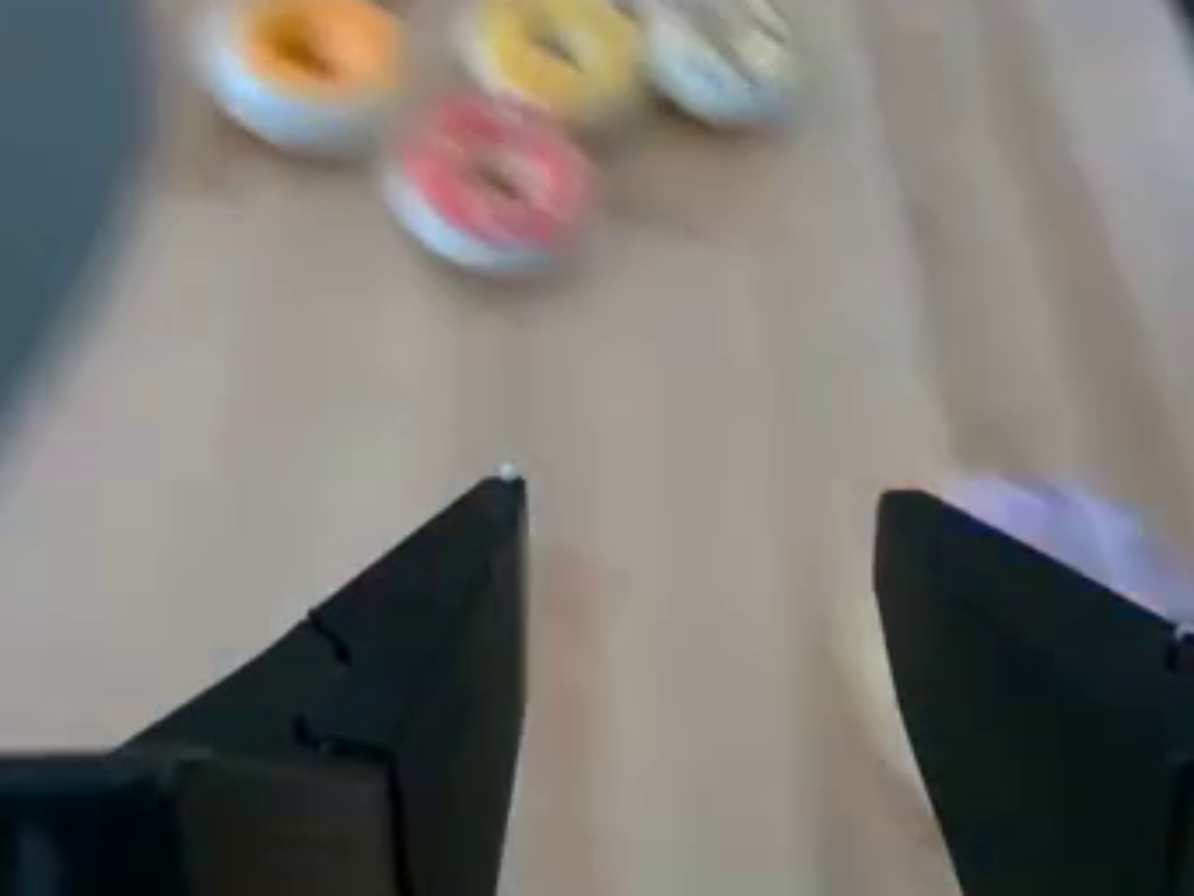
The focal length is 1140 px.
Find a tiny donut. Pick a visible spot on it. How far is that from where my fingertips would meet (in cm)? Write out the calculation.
Where the fingertips would meet: at (722, 533), depth ≈ 11.0 cm
Tiny donut: at (299, 43), depth ≈ 28.0 cm
Ahead = object depth - fingertip depth = 28.0 - 11.0 = 17.0 cm
Right of the fingertips ≈ -8.8 cm
Down from the fingertips ≈ -9.1 cm
Straight-line distance = √(ahead² + right² + down²) = √(17.0² + (-8.8)² + (-9.1)²) = 21.2 cm
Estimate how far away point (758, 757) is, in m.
0.228
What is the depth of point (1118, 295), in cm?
33.1
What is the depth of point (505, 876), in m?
0.204
